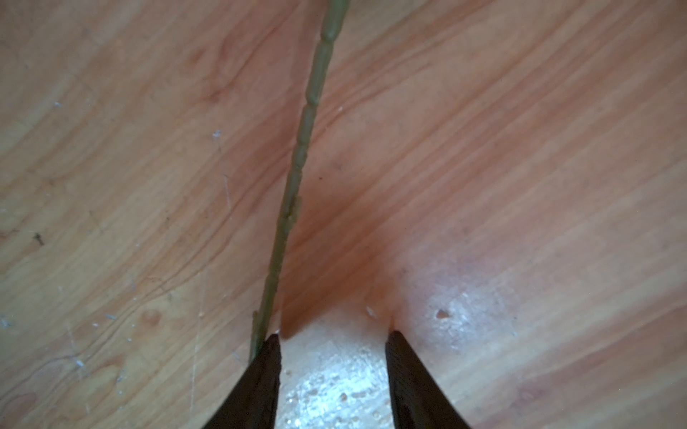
Operator: Quick one: depth of the surface at (503, 324) (cm)? Answer in a sentence.
Robot: The camera is 9.2 cm from the surface at (503, 324).
Operator: Distance of the surface at (268, 45) from the lens (cm)? Answer in a sentence.
Robot: That's 9.0 cm.
Operator: What's the depth of the surface at (603, 194) in this frame (cm)? Tell me briefly.
Robot: Roughly 8.3 cm.
Operator: How far are the surface at (603, 194) and the surface at (503, 324) from each other (cm)? Answer in a sentence.
Robot: They're about 5.5 cm apart.
